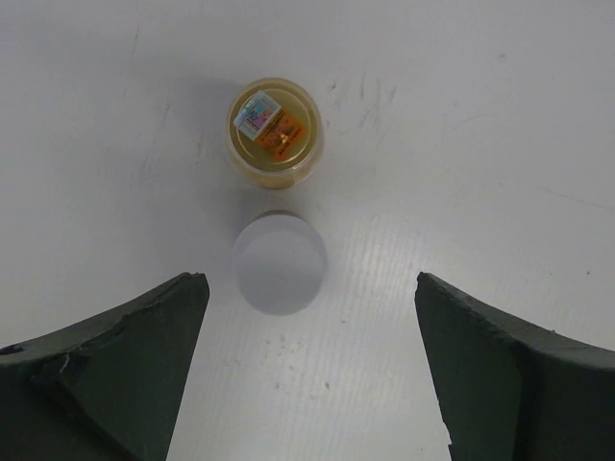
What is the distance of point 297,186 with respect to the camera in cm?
25.0

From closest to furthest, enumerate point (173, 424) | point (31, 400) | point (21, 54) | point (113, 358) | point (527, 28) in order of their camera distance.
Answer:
point (31, 400) < point (113, 358) < point (173, 424) < point (21, 54) < point (527, 28)

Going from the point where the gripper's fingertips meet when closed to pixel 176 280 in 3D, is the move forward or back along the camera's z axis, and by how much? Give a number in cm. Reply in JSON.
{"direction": "back", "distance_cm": 2.3}

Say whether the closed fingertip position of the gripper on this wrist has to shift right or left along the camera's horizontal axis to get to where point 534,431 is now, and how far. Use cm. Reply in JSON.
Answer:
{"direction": "right", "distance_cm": 4.2}

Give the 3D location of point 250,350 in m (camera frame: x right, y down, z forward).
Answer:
(-0.040, 0.080, 0.259)

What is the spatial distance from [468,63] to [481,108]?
0.03 metres

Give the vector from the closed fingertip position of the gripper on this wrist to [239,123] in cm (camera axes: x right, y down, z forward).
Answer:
(-2.8, -6.3, 0.3)

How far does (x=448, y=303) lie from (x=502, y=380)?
3.3 cm

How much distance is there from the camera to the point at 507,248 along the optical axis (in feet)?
0.88

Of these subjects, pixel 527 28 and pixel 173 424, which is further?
pixel 527 28

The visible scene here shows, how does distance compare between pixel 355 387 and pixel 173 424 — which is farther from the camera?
pixel 355 387

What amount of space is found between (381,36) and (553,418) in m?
0.24

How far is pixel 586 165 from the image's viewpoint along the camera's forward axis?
0.873 ft

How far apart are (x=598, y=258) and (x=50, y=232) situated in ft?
1.25

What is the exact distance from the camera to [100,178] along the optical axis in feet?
0.79

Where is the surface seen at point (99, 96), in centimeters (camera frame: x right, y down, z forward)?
(-13.1, -8.7, 23.4)

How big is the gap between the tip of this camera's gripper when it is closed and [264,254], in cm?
2.7

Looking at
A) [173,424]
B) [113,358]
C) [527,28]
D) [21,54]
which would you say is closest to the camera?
[113,358]

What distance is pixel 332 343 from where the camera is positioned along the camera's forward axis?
263 millimetres

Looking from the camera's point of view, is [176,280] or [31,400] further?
[176,280]

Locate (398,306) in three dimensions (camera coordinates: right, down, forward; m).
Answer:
(0.063, 0.051, 0.265)

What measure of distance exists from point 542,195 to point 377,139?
0.13 metres

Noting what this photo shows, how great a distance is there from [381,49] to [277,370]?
228mm

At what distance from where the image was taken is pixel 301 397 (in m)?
0.27

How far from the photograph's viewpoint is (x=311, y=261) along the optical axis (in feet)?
0.56

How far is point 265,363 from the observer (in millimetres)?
261

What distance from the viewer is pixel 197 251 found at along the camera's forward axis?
249 mm
